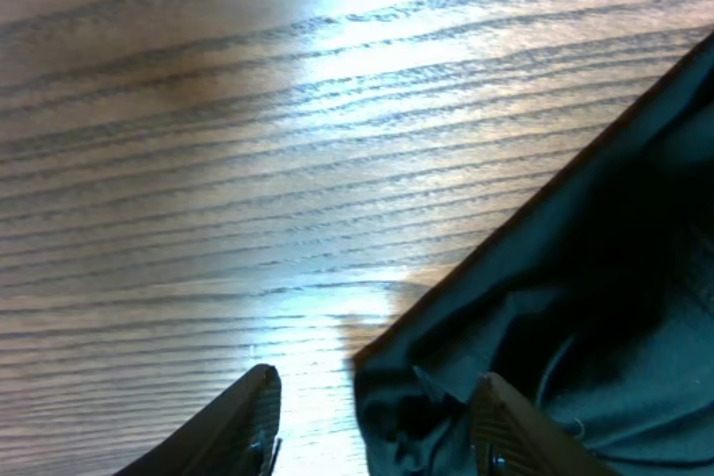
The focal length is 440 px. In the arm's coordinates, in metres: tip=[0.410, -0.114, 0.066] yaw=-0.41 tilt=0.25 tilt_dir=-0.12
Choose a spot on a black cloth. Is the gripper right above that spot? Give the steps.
Black cloth: at (702, 298)
Where the gripper would land: (329, 250)
Offset right in the image: about 0.111 m
Offset up in the image: about -0.003 m
Image right, in the arm's axes = (cos(yaw), sin(yaw)) = (cos(-0.41), sin(-0.41)) = (0.917, -0.399)
Image up, in the arm's axes = (-sin(yaw), cos(yaw)) = (0.399, 0.917)
Move = offset right * image right + offset up * image up = 0.111 * (0.917, -0.399) + (-0.003) * (0.399, 0.917) = (0.101, -0.047) m
Goal = tip + move = (0.410, -0.114) + (0.101, -0.047) = (0.511, -0.161) m
Length of the move = sqrt(0.101^2 + (-0.047)^2) = 0.111 m
Lined up (within 0.02 m)? 0.111 >= 0.02, so no
